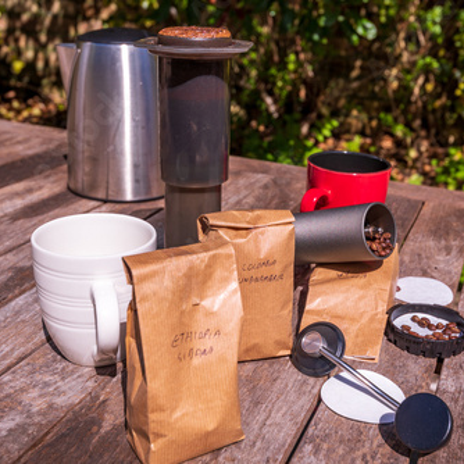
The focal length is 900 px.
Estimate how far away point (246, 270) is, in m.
0.741
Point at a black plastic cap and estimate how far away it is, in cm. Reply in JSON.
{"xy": [424, 343], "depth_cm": 77.9}
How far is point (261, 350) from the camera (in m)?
0.765
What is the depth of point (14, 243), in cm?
94.8
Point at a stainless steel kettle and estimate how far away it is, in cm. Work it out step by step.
Location: (111, 116)
Endpoints: (103, 29), (120, 200)
Size in the image = sqrt((120 - 103)^2 + (200 - 29)^2) = 172 px
Actual size: about 19.6 cm
Distance = focal length * actual size / size in the image = 900 * 19.6 / 172 = 102.6 cm
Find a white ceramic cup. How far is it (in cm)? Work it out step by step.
Location: (88, 282)
Endpoints: (81, 364), (93, 213)
Size in the image = sqrt((93 - 81)^2 + (364 - 213)^2) = 151 px
Actual size: about 12.1 cm
Distance = focal length * actual size / size in the image = 900 * 12.1 / 151 = 72.1 cm
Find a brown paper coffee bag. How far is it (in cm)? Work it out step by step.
Location: (260, 275)
Endpoints: (247, 211), (275, 356)
Size in the image = sqrt((275 - 247)^2 + (356 - 211)^2) = 148 px
Actual size: about 12.2 cm
Distance = focal length * actual size / size in the image = 900 * 12.2 / 148 = 74.2 cm
